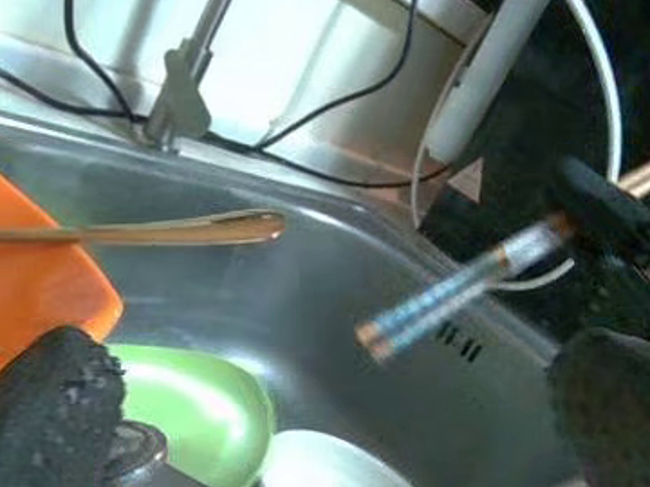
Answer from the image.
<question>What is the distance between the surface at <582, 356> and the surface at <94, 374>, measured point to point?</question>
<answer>6.4 centimeters</answer>
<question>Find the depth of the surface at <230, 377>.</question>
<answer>55.6 centimeters</answer>
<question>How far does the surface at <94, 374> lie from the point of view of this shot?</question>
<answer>8.8 centimeters</answer>
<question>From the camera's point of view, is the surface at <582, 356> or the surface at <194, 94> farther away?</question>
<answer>the surface at <194, 94></answer>
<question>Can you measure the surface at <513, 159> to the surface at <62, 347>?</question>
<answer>69.2 centimeters</answer>
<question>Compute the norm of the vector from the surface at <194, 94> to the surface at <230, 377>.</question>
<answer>21.9 centimeters</answer>
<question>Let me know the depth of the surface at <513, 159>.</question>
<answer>73.8 centimeters</answer>
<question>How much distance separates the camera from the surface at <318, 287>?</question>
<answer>70.9 centimeters</answer>
